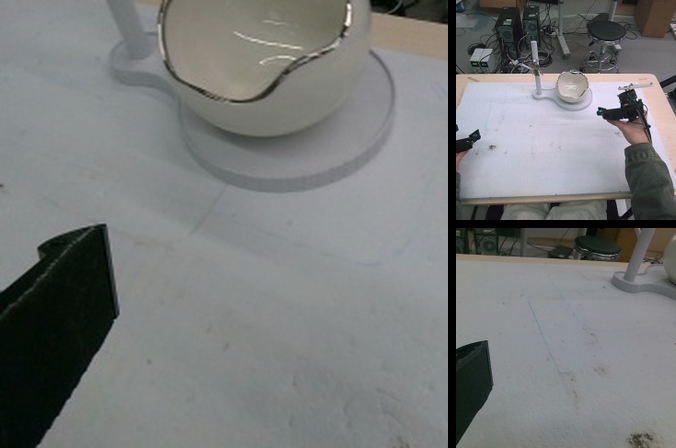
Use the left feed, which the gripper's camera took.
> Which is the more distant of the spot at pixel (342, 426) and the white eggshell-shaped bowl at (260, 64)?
Farther: the white eggshell-shaped bowl at (260, 64)
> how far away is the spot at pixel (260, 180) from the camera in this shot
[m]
Estimated at 0.275 meters.
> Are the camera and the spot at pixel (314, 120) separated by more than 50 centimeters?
No
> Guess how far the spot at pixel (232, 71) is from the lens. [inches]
Its depth is about 12.4 inches.
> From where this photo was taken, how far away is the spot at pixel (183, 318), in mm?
Around 246 millimeters.
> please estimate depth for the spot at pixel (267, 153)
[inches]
11.0 inches, roughly.
